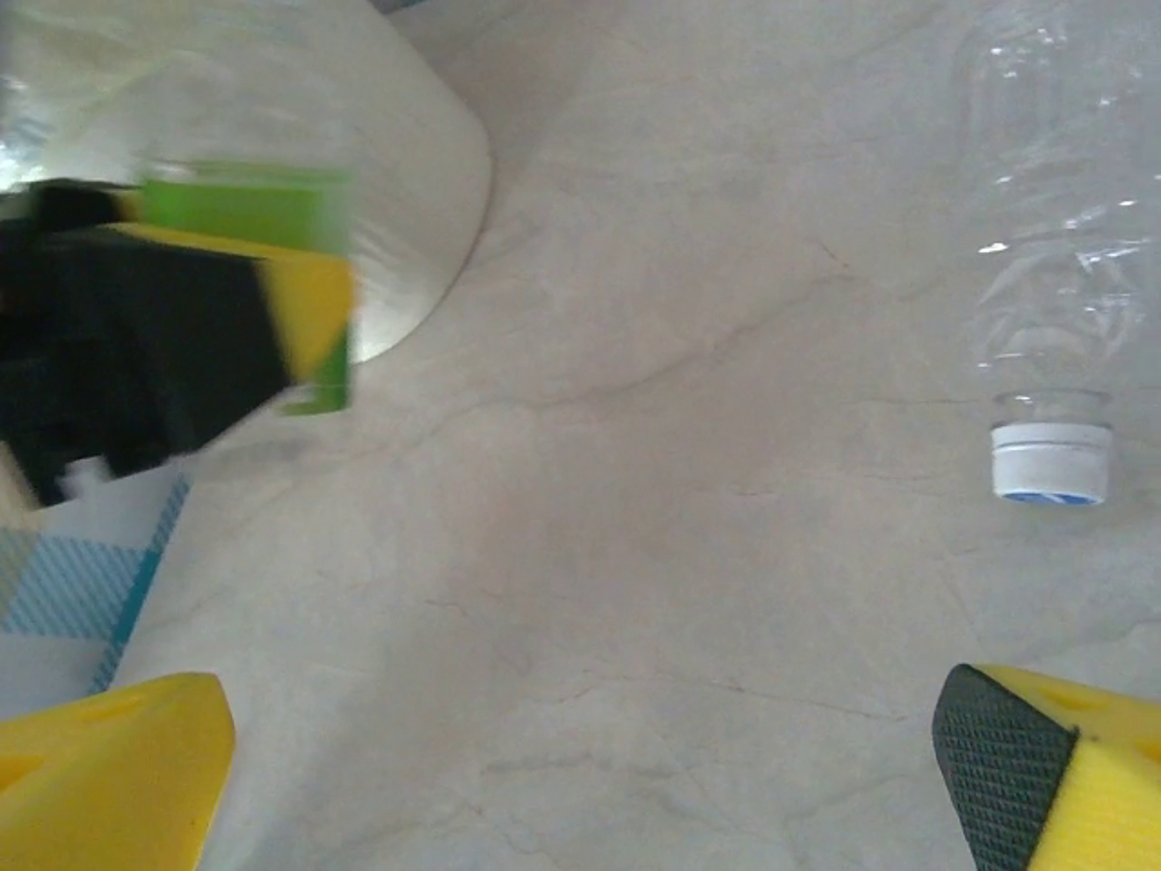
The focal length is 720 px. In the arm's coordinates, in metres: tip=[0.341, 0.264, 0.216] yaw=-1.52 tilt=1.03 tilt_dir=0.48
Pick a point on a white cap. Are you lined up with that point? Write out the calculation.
White cap: pixel (1045, 463)
Spot straight below the gripper: (918, 741)
Error right in the image ≈ 0.059 m
Error up in the image ≈ 0.075 m
Image right, in the arm's axes = (cos(yaw), sin(yaw)) = (cos(-1.52), sin(-1.52)) = (0.051, -0.999)
Image up, in the arm's axes = (-sin(yaw), cos(yaw)) = (0.999, 0.051)
Move = error right × image right + error up × image up = 0.059 × (0.051, -0.999) + 0.075 × (0.999, 0.051) = (0.078, -0.055) m
New position = tip + move = (0.341, 0.264) + (0.078, -0.055) = (0.419, 0.209) m
Length of the move = √(0.078² + (-0.055)²) = 0.095 m
Lined up (within 0.02 m)? 0.095 ≥ 0.02, so no
